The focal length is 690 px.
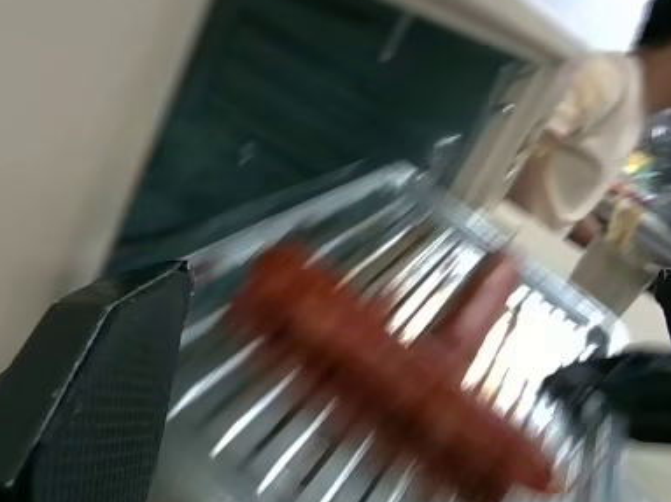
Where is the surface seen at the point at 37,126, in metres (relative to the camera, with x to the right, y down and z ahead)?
(-0.047, -0.020, 0.111)

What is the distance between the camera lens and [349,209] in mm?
338

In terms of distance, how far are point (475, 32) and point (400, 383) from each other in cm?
12.8

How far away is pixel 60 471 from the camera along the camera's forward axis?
0.064 meters

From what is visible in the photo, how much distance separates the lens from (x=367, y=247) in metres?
0.303

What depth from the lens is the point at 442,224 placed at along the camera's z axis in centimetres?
36.5

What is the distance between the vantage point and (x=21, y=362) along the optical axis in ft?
0.228

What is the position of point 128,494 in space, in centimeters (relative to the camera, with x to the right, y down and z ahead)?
(-2.3, 2.7, 7.9)

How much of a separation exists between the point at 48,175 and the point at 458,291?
216 millimetres

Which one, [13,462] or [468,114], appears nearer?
[13,462]

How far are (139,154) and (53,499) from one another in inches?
2.72

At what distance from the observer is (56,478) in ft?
0.207

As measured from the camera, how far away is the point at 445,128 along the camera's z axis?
0.395 meters

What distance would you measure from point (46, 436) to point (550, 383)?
269mm

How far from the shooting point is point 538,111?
1.221 ft

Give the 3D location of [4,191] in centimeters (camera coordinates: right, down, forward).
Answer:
(-5.4, -1.0, 11.5)

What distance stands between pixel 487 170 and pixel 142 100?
11.50 inches

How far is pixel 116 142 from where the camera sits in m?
0.117
